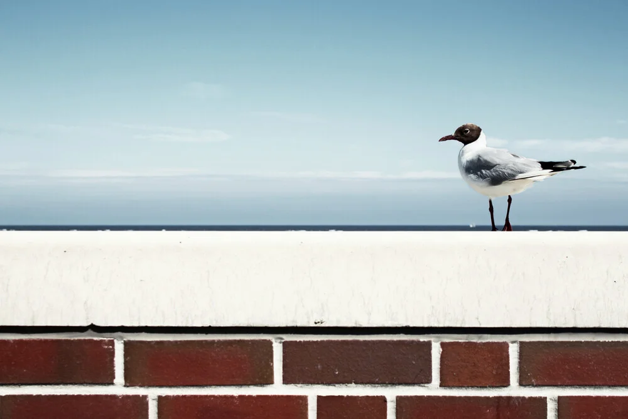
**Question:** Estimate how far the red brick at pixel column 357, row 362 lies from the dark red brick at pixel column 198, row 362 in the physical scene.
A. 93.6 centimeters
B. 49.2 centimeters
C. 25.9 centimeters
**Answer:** C.

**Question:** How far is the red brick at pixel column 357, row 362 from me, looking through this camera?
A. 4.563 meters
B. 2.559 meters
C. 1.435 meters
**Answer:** C.

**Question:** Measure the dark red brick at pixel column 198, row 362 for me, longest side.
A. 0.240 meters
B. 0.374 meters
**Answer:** A.

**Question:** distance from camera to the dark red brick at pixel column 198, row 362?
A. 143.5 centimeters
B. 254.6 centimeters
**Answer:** A.

